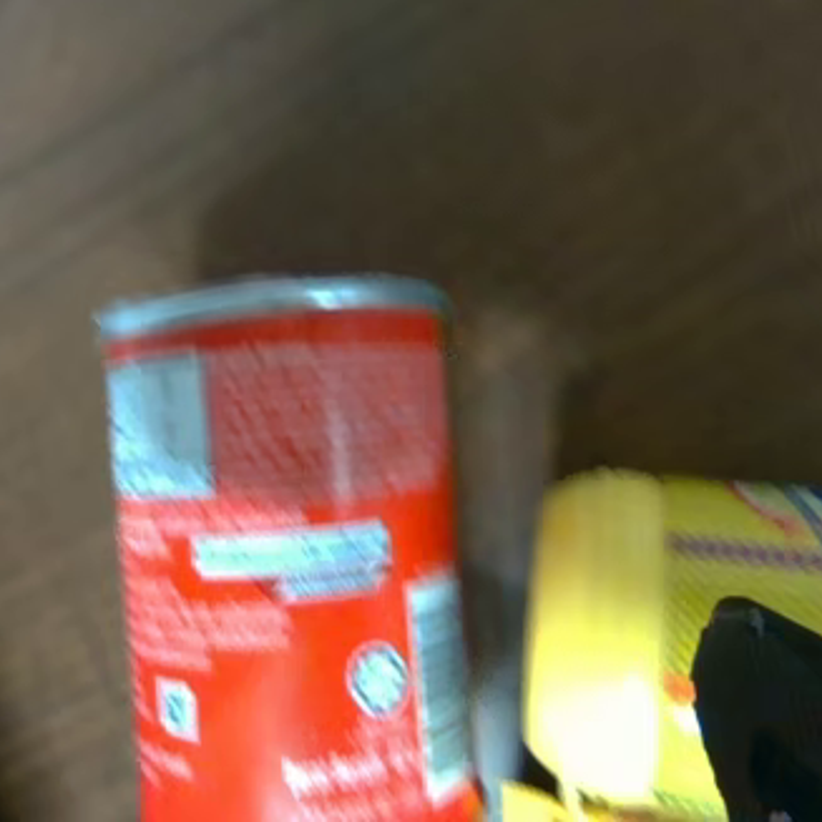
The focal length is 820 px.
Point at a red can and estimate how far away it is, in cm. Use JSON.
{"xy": [277, 373], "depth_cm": 13.4}
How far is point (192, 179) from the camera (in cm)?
21.6
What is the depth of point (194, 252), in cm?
21.5
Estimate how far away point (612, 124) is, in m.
0.181
